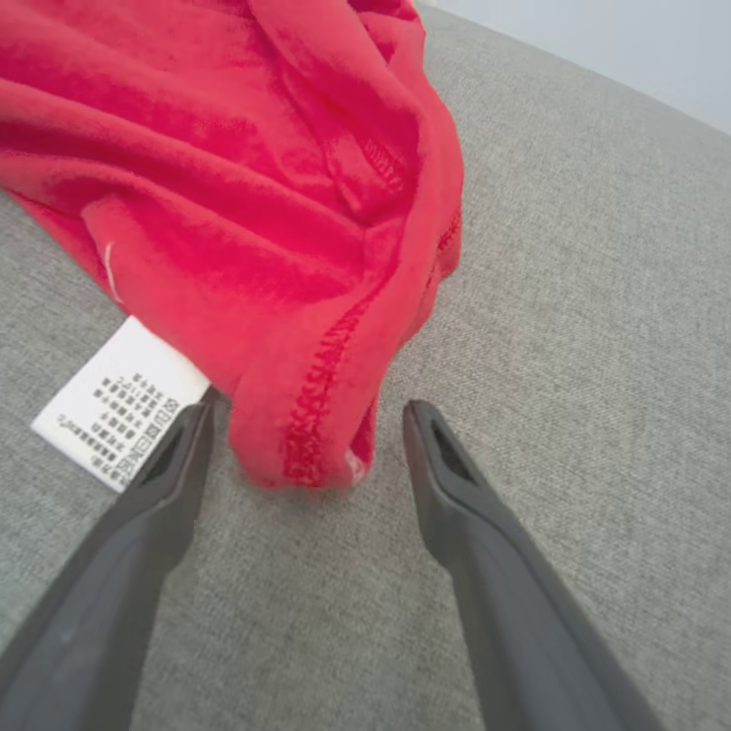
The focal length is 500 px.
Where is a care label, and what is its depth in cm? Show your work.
Location: (122, 400)
Edges: (73, 461), (170, 346)
Span in pixels = √((170 - 73)² + (461 - 346)²) = 150 px
Actual span ≈ 3.5 cm
Depth = focal length × actual span / span in pixels = 500 × 3.5 / 150 = 11.7 cm
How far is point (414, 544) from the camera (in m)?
0.112
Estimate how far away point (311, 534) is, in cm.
11.0
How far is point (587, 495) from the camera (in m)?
0.124
